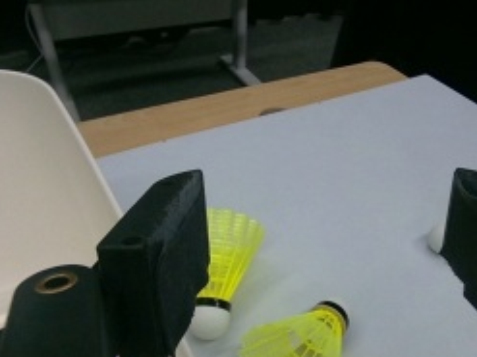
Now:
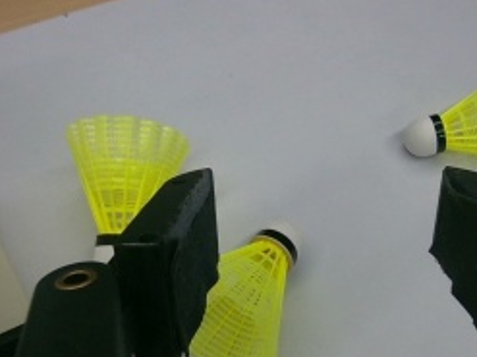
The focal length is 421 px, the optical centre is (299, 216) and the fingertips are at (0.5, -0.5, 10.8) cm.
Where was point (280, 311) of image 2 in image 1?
out of view
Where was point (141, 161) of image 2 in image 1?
[233, 243]
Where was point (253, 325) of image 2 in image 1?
out of view
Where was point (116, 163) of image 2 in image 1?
[215, 243]
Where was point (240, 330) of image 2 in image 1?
out of view
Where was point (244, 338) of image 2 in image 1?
out of view
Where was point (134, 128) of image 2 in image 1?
[230, 218]
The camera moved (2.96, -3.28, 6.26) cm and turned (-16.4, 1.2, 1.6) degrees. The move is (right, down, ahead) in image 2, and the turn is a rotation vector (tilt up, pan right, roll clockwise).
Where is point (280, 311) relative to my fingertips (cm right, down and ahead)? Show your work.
Same point in image 1: out of view, so can't triangulate
Estimated depth ≈ 19.8 cm
Right of the camera = (x - centre x) · depth / focal length = (280 - 299) · 19.8 / 421 = -0.9 cm
Down from the camera = (y - centre y) · depth / focal length = (311 - 216) · 19.8 / 421 = 4.5 cm
Offset = (right, down, depth) - fingertips = (-0.9, 4.5, 19.8) - (0.5, -0.5, 10.8) = (-1.4, 5.0, 9.0) cm
Between the fingers? no
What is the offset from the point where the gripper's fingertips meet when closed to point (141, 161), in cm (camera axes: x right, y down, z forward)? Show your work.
Same point in image 1: (233, 243)
Lens distortion: small
Corrected for the turn = (233, 243) rotated by (16.4, -1.2, -1.6) degrees = (221, 123)
Parallax in x = 221 - 141 = 80 px
Pixels from centre = 221 - 299 = -78 px
Depth = (focal length · move right - pixels from centre · move ahead) / parallax = (421 · 2.96 - (-78) · 6.26) / 80 = (1246.16 - (-488.28)) / 80 = 1734.44 / 80 = 21.7 cm
Right of the camera = (x - centre x) · depth / focal length = (141 - 299) · 21.7 / 421 = -8.1 cm
Down from the camera = (y - centre y) · depth / focal length = (161 - 216) · 21.7 / 421 = -2.8 cm
Offset = (right, down, depth) - fingertips = (-8.1, -2.8, 21.7) - (0.5, -0.5, 10.8) = (-8.6, -2.3, 10.9) cm
Between the fingers? no
